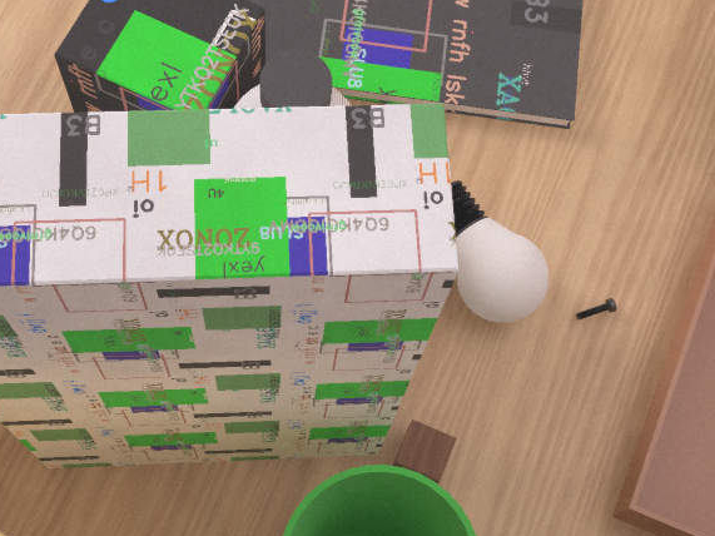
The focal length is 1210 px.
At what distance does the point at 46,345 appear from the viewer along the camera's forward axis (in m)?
0.398

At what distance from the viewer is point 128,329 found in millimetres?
386

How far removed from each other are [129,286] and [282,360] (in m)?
0.099

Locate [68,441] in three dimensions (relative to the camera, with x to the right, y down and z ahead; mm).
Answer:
(-132, 79, 548)

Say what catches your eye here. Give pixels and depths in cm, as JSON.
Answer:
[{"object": "box", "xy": [170, 272], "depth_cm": 34.3}, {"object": "bulb", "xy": [495, 264], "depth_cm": 61.3}, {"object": "cube", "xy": [425, 451], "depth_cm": 60.1}]

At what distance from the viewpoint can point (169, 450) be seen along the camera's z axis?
58.1 centimetres

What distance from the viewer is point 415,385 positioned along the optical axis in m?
0.637

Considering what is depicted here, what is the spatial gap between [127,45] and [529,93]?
0.789 ft

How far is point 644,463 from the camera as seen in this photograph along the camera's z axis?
0.600 metres

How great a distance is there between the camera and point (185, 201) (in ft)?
1.148

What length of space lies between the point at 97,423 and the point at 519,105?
1.001 ft

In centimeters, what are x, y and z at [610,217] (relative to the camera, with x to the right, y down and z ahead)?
(14.0, -2.8, 67.6)

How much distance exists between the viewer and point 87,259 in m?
0.342

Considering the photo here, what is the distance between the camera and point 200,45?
1.828 ft

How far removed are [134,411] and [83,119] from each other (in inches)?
6.89
